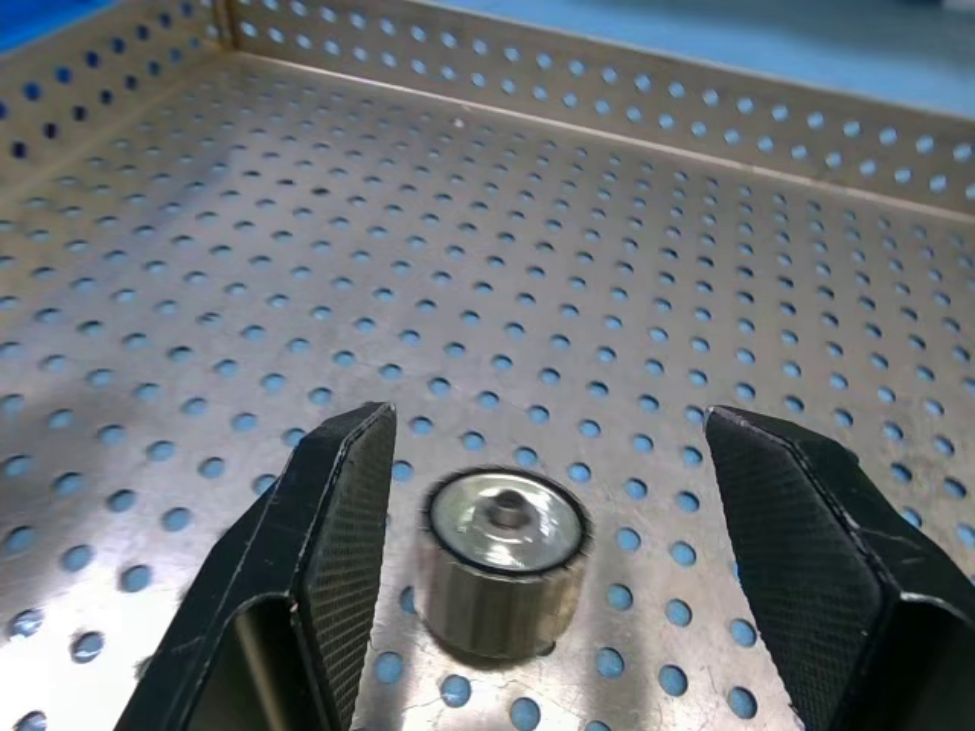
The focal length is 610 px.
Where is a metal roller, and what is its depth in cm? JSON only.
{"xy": [506, 539], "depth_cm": 13.2}
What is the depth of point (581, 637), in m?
0.141
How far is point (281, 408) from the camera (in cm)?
17.6
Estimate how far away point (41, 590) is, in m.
0.136
